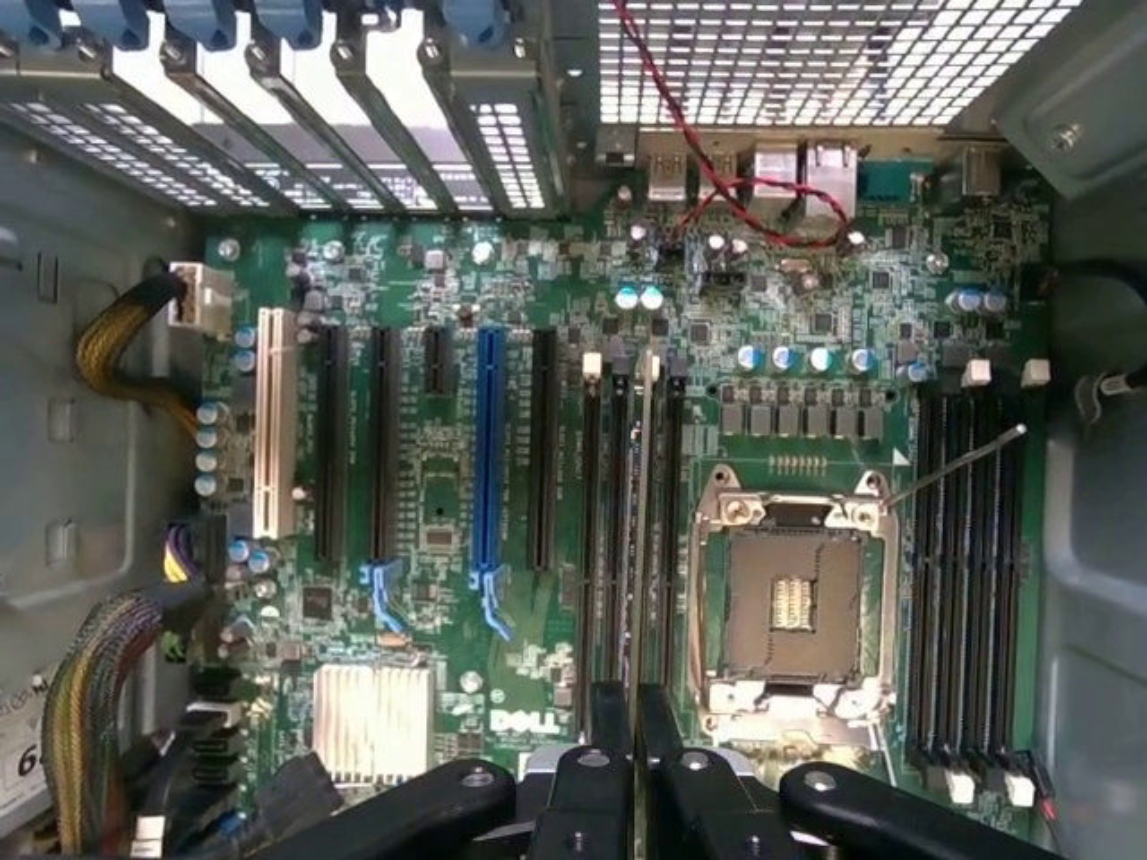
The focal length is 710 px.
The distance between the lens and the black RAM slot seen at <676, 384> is 26 centimeters.
